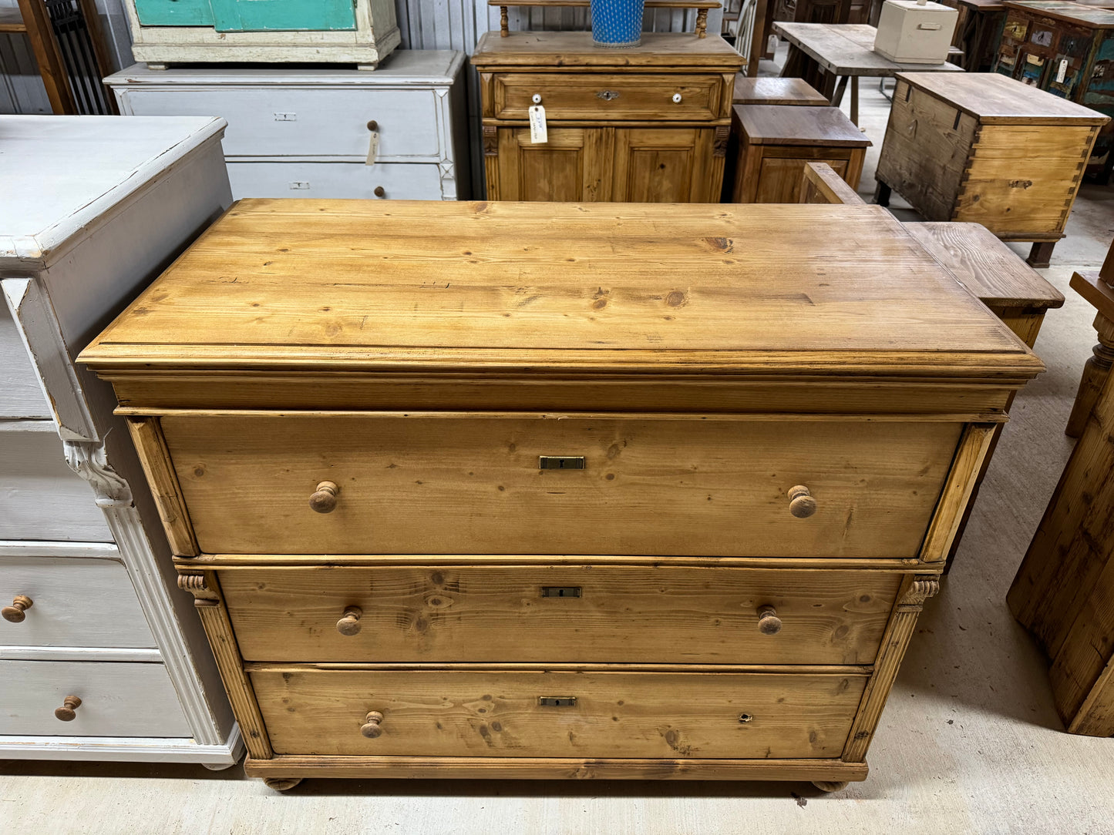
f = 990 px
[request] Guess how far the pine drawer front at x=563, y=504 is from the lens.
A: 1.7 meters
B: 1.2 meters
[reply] B
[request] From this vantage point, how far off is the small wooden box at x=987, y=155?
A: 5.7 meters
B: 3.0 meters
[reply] B
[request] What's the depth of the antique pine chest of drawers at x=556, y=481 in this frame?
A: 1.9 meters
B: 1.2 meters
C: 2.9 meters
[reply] B
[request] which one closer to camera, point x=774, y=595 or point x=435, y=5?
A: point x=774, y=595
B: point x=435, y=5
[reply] A
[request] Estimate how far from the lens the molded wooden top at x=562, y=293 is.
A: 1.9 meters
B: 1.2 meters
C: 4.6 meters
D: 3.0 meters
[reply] B
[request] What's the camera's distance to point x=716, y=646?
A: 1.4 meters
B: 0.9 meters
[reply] A
